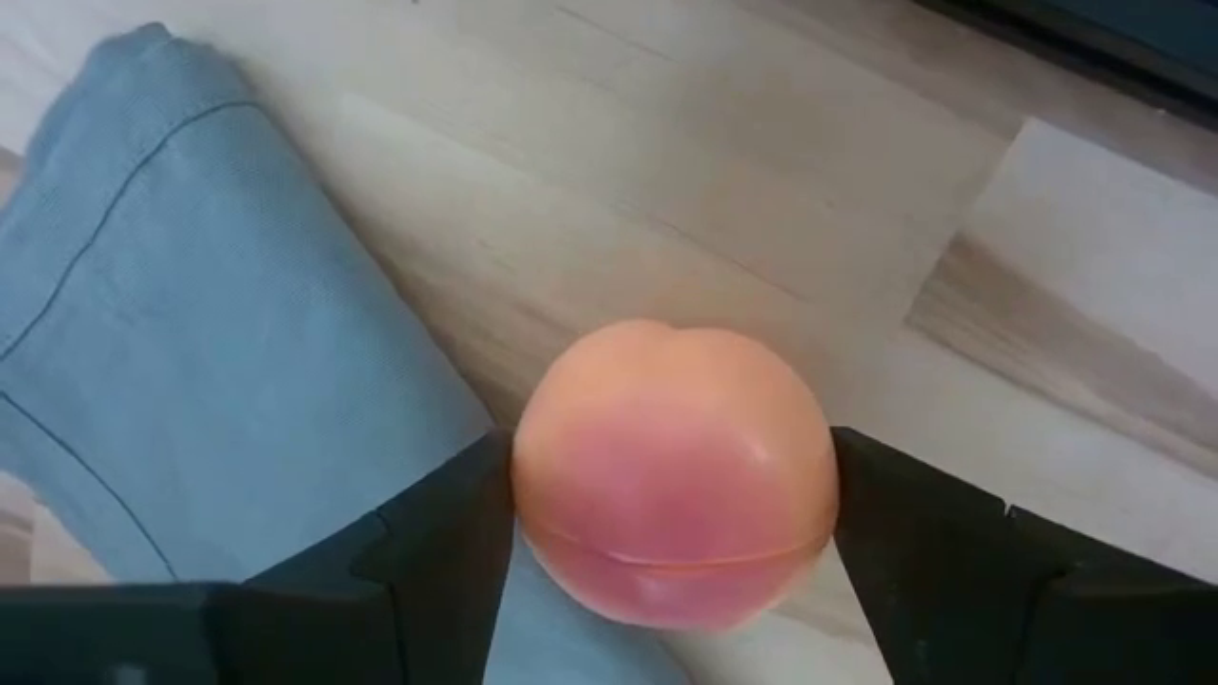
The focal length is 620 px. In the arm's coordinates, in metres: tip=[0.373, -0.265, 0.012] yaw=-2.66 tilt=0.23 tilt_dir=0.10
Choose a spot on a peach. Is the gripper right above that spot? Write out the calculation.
Peach: pixel (676, 478)
Spot straight below the gripper: (670, 449)
Gap right in the picture ≈ 0.003 m
Gap up in the picture ≈ 0.006 m (measured parallel to the ground, though from here the point appears below the landing spot)
Picture right, in the arm's axes = (cos(yaw), sin(yaw)) = (cos(-2.66), sin(-2.66)) = (-0.886, -0.463)
Picture up, in the arm's axes = (-sin(yaw), cos(yaw)) = (0.463, -0.886)
Move = gap right × picture right + gap up × picture up = 0.003 × (-0.886, -0.463) + 0.006 × (0.463, -0.886) = (0.000, -0.007) m
Goal = tip + move = (0.373, -0.265) + (0.000, -0.007) = (0.373, -0.272) m
Distance to move = √(0.000² + (-0.007)²) = 0.007 m
Lined up (within 0.02 m)? 0.007 < 0.02, so yes
